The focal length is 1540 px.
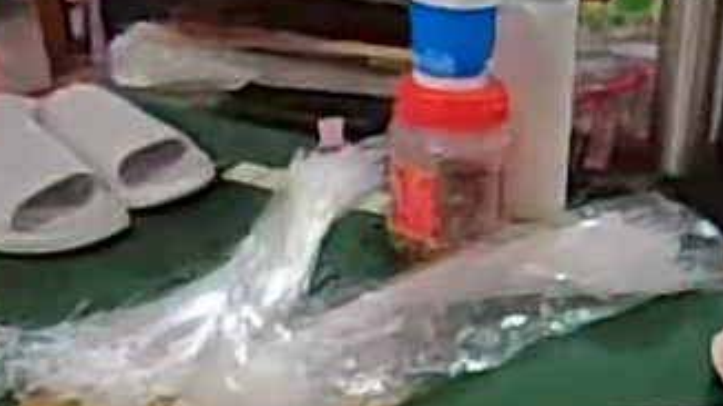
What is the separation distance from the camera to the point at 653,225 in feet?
3.886

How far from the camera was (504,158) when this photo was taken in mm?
1170

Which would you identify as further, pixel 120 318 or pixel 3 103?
pixel 3 103

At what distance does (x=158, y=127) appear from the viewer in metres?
1.337

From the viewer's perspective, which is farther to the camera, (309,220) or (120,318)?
(309,220)

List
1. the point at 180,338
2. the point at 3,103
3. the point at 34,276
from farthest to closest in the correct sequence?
the point at 3,103
the point at 34,276
the point at 180,338

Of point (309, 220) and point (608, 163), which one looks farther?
point (608, 163)

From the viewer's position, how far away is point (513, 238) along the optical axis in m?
1.175

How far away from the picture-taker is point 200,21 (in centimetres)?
167.8

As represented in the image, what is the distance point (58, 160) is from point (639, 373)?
1.743ft

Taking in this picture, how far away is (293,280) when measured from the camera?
114.5cm

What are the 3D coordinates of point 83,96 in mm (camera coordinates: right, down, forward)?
(-238, -90, 1352)

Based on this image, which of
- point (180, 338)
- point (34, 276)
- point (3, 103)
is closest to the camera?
point (180, 338)

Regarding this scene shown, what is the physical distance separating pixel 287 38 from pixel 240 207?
1.486ft

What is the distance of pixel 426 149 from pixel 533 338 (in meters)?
0.188

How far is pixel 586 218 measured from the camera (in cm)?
117.7

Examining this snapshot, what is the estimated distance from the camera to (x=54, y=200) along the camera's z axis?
125.7 centimetres

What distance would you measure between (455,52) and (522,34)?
0.073 m

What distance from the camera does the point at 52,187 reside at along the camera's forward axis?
1273 mm

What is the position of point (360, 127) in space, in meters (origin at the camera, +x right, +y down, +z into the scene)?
(-0.001, -0.070, 1.452)

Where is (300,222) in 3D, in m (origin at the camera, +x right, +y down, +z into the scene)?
(-0.048, 0.016, 1.242)

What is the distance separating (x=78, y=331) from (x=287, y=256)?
18.4 centimetres

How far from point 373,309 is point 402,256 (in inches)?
3.64
